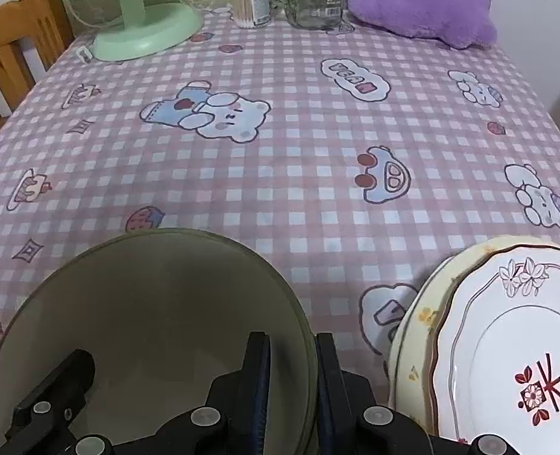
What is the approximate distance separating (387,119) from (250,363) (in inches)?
12.19

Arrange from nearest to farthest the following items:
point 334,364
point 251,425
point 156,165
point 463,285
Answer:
point 251,425, point 334,364, point 463,285, point 156,165

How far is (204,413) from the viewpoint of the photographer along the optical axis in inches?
3.01

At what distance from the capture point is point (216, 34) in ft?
1.54

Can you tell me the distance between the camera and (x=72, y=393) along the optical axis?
12.0 cm

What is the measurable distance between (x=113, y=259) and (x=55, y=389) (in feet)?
0.19

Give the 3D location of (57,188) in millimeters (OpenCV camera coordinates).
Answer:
(-208, -40, 303)

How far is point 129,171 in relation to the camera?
0.31 m

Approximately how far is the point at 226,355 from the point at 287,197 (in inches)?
6.49

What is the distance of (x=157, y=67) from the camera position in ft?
1.37

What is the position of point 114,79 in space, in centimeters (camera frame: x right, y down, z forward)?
(-20.7, -18.8, 40.8)

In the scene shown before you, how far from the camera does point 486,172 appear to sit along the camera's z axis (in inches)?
12.03

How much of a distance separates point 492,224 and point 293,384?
9.61 inches

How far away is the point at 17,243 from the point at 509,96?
1.849 ft

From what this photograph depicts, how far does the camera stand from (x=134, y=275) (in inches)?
5.73

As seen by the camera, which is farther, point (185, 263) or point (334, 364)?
point (185, 263)

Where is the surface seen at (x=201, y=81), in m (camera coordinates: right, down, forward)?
(-0.089, -0.167, 0.392)

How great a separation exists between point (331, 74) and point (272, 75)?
0.216 ft

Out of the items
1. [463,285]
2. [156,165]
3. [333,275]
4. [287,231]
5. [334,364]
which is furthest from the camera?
[156,165]

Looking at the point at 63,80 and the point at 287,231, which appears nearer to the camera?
the point at 287,231

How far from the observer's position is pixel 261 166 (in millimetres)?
307

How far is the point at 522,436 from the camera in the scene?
0.503 ft

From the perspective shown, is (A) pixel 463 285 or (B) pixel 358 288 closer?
(A) pixel 463 285
